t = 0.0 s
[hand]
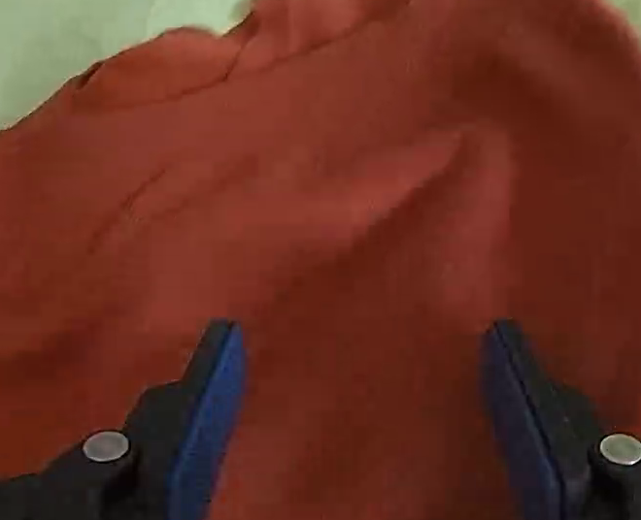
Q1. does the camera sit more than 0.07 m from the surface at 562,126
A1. Yes

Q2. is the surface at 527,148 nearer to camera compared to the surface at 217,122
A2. Yes

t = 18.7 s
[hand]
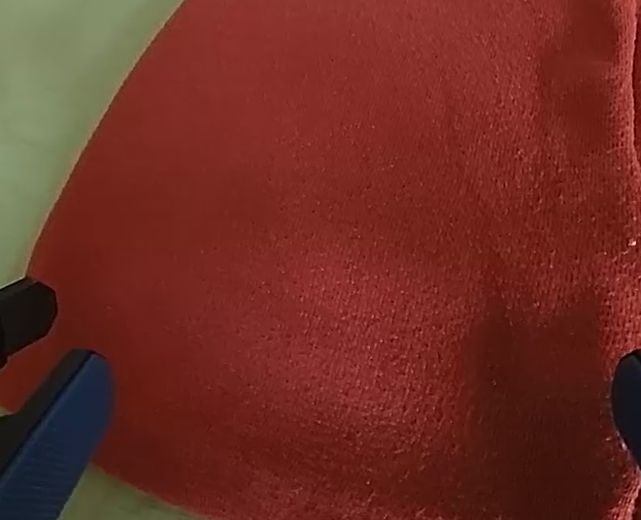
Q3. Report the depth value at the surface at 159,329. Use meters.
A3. 0.193 m

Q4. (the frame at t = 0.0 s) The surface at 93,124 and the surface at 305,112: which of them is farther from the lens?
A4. The surface at 93,124

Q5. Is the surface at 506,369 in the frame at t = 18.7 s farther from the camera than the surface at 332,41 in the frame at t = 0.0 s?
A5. No

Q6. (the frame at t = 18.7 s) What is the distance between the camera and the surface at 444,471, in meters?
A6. 0.139 m

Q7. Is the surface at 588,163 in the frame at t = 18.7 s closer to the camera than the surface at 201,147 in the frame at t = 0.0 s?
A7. Yes

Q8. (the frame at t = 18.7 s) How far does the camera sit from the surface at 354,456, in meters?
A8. 0.151 m

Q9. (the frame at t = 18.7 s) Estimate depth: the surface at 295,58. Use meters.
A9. 0.224 m

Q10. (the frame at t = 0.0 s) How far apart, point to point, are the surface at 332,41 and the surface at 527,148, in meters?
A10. 0.122 m

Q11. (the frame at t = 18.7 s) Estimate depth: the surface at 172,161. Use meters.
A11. 0.222 m

